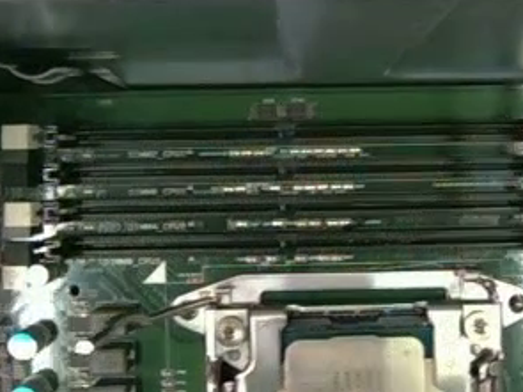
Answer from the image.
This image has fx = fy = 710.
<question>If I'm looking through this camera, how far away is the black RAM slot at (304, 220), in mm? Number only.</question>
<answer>199</answer>
